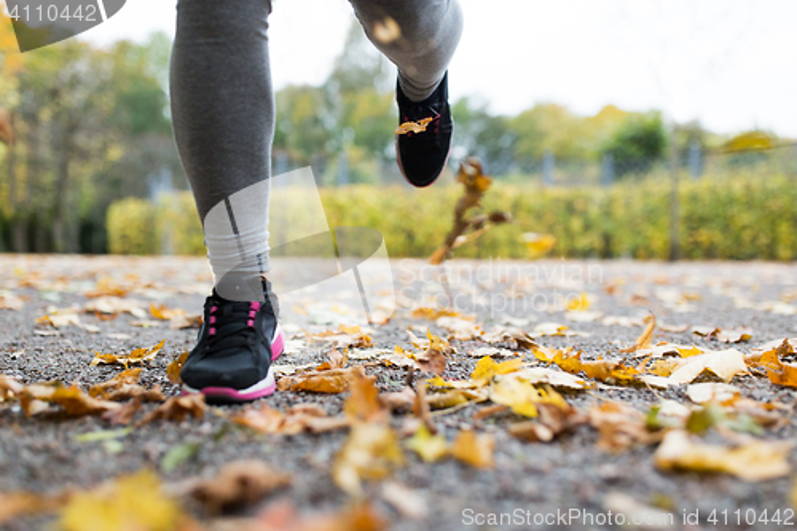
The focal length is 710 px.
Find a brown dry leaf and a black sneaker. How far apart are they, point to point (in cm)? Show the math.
Brown dry leaf: at (724, 458), depth ≈ 70.2 cm
Black sneaker: at (424, 136), depth ≈ 110.7 cm
Gap in the image plane ≈ 47.9 cm
Depth gap = 110.7 − 70.2 = 40.5 cm
Total distance = √(gap in the image plane² + depth gap²) = √(47.9² + 40.5²) = 62.7 cm
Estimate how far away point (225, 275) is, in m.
0.897
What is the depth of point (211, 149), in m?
0.853
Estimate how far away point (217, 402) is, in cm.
83.4
